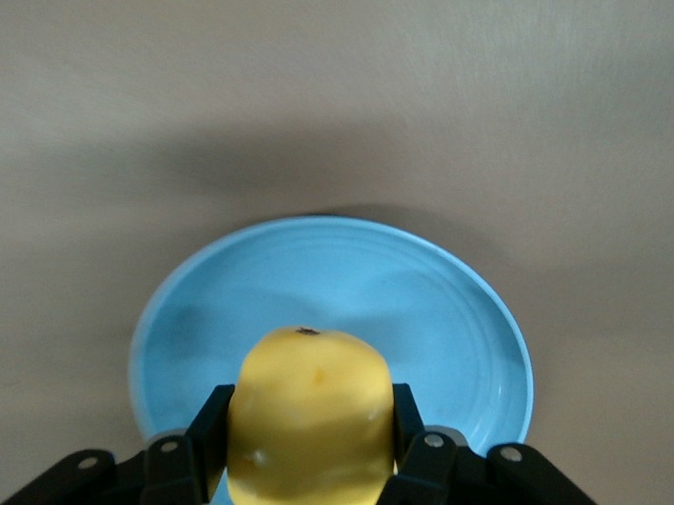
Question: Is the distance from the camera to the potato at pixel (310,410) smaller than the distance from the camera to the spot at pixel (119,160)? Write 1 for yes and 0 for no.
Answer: 1

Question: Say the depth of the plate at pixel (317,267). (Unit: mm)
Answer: 198 millimeters.

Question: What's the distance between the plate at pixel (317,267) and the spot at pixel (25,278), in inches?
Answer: 6.3 inches.

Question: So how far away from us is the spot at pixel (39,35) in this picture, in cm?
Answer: 17.6 centimeters.

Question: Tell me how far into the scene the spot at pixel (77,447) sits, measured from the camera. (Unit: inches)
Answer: 10.2 inches.

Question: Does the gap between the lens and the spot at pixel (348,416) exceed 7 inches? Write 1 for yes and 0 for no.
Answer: 0

